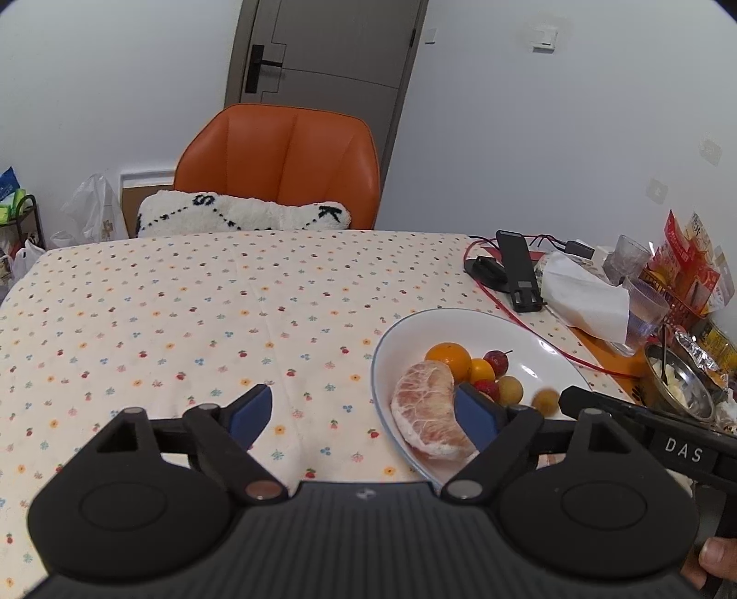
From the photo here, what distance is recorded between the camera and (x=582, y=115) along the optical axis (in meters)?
0.732

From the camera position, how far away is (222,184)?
0.704m

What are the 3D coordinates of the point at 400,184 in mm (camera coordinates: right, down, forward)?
(176, -629, 1652)

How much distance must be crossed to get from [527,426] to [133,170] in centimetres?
173.0

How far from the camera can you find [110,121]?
1036mm

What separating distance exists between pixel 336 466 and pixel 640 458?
0.185 meters

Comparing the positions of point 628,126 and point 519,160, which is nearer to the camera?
point 628,126

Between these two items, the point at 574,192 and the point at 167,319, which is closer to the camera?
the point at 167,319

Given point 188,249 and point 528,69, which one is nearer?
point 188,249

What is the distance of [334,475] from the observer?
200 mm

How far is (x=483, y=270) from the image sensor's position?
1.582 ft

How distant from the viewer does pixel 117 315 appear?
264 mm

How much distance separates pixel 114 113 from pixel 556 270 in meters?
1.704

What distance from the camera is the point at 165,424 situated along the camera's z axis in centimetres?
8.9

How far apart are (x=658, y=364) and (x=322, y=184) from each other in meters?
0.721

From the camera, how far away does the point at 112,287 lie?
0.295 m

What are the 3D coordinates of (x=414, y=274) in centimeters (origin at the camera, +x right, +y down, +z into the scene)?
(6.3, -4.3, 43.8)

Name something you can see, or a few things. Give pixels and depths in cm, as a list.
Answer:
- phone stand (521, 269): 43.8 cm
- flower-print tablecloth (184, 313): 29.2 cm
